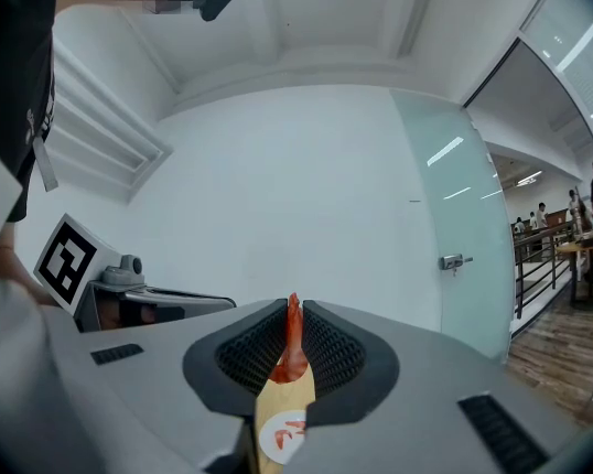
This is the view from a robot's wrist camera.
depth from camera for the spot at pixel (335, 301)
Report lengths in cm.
90
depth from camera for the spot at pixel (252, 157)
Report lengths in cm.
103
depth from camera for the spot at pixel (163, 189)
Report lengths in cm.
109
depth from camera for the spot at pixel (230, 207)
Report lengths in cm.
101
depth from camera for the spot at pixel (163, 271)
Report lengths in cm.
102
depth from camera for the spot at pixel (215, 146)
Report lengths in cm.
108
